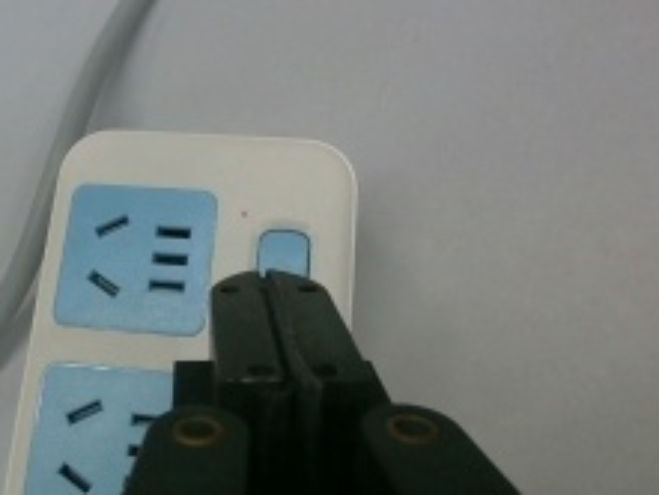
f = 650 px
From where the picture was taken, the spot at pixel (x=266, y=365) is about 3.2 in away.
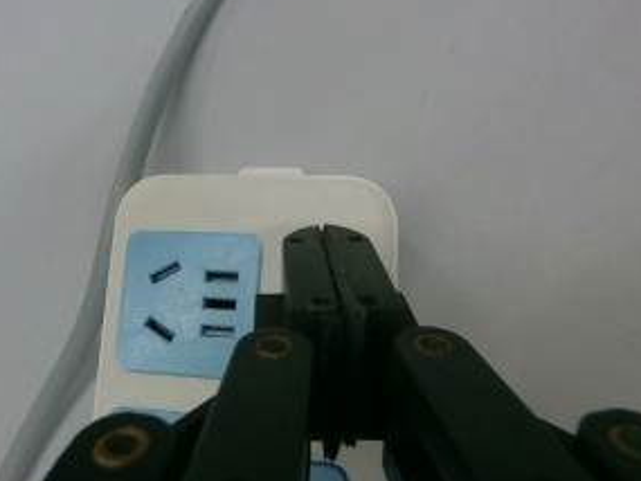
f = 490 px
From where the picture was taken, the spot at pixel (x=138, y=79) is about 6.4 in away.
